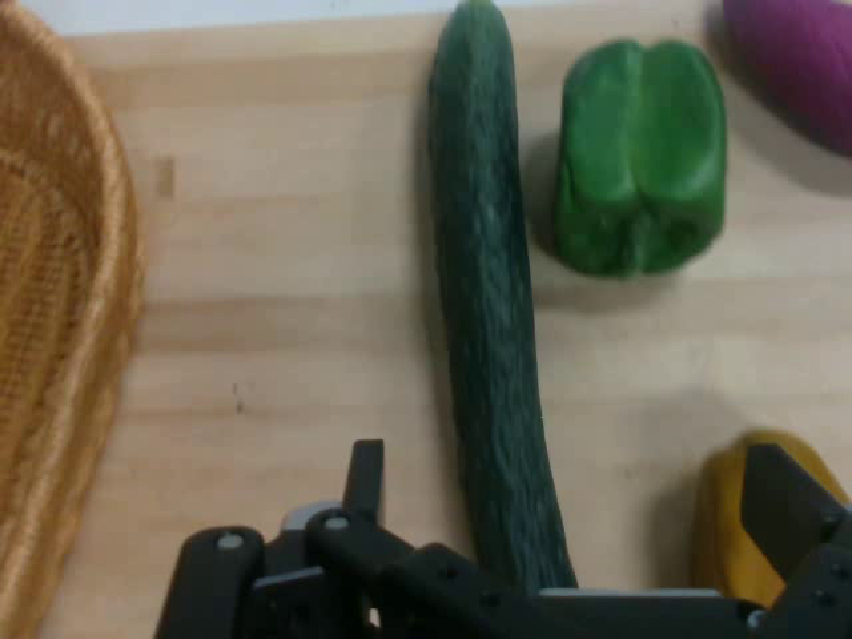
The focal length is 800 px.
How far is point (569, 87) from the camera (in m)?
0.300
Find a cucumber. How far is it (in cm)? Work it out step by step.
Position in the image: (481, 233)
Opposite edges: (441, 304), (530, 293)
Span in the image = √((530 - 441)² + (304 - 293)²) = 90 px
True span ≈ 3.4 cm
Distance = focal length · true span / span in the image = 800 · 3.4 / 90 = 30.2 cm
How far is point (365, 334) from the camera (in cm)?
33.4
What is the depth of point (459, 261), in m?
0.303
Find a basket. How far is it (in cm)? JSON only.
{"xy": [69, 245], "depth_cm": 35.1}
